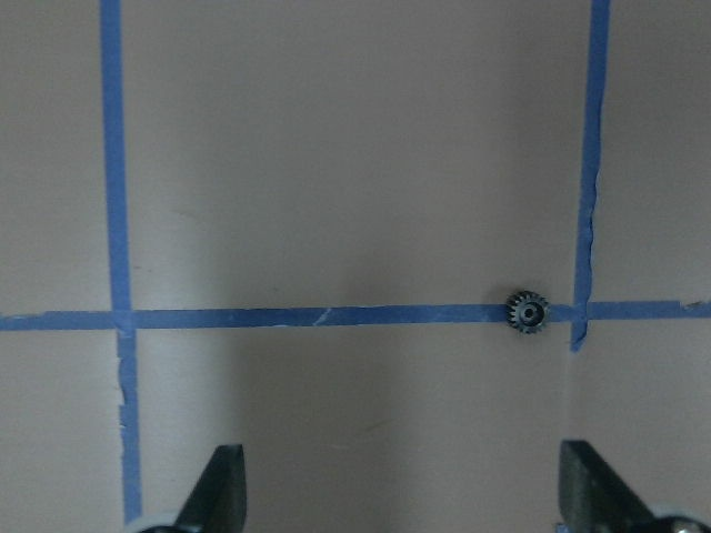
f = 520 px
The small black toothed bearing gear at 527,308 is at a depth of 27.5 cm.
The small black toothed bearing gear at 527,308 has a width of 2.2 cm.
